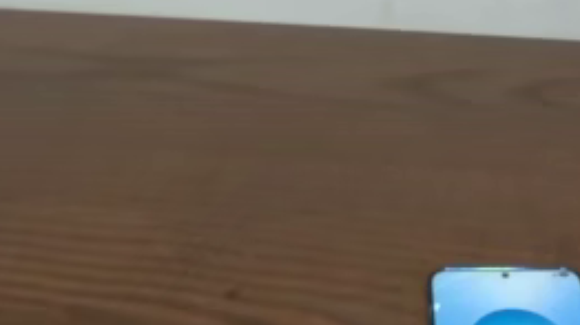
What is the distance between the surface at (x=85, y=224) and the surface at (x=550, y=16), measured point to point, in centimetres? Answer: Roughly 39.7 centimetres in a straight line.
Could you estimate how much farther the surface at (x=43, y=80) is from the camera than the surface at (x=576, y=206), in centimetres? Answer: Something like 16.6 centimetres.
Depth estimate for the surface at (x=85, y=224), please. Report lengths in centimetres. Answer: Roughly 40.8 centimetres from the viewpoint.
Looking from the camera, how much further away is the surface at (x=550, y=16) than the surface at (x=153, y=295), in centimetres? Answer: That's about 21.8 centimetres.
